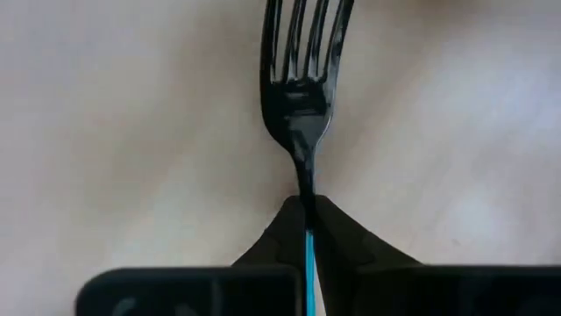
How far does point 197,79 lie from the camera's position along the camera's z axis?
0.294ft

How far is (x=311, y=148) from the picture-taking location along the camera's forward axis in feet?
0.31

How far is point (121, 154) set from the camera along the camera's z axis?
0.09 m

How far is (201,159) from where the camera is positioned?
3.86 inches

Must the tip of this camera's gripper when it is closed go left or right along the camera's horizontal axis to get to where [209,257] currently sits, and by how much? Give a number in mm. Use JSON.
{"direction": "left", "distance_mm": 39}

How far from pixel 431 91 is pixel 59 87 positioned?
0.13 m

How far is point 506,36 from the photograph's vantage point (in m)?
0.11

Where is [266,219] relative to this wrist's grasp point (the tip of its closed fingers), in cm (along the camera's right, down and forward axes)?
(-1.7, 0.4, 0.2)

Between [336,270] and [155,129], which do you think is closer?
[336,270]

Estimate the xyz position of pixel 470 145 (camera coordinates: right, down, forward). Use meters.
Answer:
(0.081, -0.007, 0.121)

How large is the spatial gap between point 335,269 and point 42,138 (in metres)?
0.09

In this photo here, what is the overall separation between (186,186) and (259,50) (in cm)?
5.3

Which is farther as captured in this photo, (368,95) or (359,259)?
(368,95)

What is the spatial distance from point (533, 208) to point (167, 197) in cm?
17.5

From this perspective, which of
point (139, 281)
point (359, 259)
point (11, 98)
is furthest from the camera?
point (11, 98)

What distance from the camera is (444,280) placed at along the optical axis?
0.04 m

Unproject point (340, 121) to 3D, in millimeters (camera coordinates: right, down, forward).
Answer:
(21, -14, 104)

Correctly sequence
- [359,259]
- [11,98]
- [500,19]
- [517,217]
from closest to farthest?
1. [359,259]
2. [11,98]
3. [500,19]
4. [517,217]

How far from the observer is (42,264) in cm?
9.8

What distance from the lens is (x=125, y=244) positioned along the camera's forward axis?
10.2 centimetres

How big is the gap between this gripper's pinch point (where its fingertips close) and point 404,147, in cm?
4.6

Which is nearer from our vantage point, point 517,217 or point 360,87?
point 360,87

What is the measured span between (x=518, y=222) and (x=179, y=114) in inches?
6.71

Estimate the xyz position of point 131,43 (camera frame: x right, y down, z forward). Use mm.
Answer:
(-44, -34, 83)

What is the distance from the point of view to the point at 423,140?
4.54 inches

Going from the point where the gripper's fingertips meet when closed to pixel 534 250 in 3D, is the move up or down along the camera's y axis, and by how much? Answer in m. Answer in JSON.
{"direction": "down", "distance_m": 0.030}

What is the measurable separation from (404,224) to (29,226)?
5.64 inches
